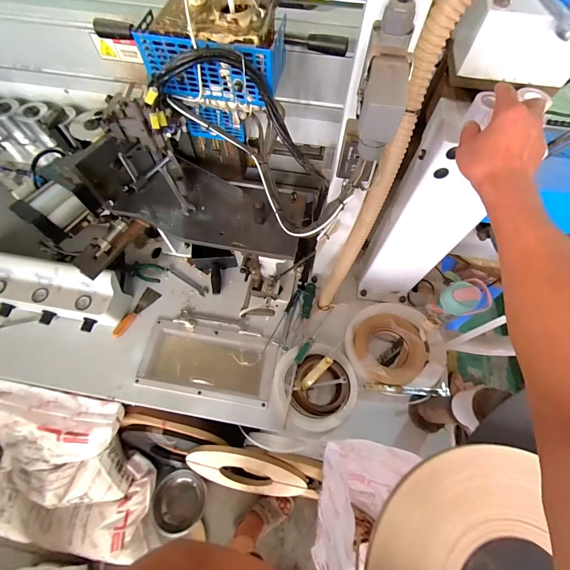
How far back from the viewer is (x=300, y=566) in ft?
3.631

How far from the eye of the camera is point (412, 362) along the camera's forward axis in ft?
2.666

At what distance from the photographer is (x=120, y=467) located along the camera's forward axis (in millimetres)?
1032

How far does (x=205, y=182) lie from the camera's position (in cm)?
67.8

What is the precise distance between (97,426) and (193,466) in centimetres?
36.9

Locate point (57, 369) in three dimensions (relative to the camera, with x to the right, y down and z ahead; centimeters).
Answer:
(-66.5, 24.8, 84.8)

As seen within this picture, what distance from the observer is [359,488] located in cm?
87.1

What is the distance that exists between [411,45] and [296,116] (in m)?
0.307

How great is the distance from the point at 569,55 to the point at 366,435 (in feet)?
2.704

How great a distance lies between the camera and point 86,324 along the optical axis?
32.59 inches

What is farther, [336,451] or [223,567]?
[336,451]

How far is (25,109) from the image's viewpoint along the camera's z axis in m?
0.674

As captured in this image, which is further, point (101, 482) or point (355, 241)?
point (101, 482)

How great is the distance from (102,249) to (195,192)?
240 mm

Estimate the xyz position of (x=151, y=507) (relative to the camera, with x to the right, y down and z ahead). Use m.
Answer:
(-0.518, 0.861, 1.119)

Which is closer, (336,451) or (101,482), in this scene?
(336,451)

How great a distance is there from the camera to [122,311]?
34.48 inches

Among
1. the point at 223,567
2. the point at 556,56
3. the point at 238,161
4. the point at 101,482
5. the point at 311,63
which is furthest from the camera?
the point at 101,482

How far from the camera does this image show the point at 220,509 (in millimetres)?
1148

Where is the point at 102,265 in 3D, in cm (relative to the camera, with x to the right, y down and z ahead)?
(-42.0, -4.6, 66.7)

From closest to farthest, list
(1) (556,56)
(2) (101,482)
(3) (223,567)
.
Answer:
(3) (223,567)
(1) (556,56)
(2) (101,482)

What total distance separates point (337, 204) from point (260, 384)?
562mm

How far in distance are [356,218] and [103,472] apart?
1.117m
